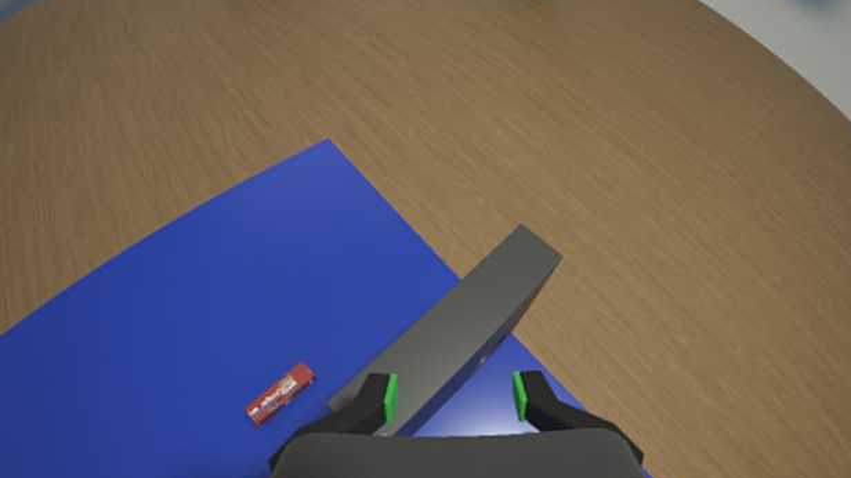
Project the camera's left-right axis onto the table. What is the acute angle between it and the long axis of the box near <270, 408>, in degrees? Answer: 46
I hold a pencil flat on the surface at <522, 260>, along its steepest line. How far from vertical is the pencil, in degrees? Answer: 90
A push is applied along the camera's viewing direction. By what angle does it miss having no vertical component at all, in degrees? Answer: 56
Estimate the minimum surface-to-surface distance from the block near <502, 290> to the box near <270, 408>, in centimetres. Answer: 4.8
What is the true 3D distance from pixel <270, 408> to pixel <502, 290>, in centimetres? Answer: 18.6
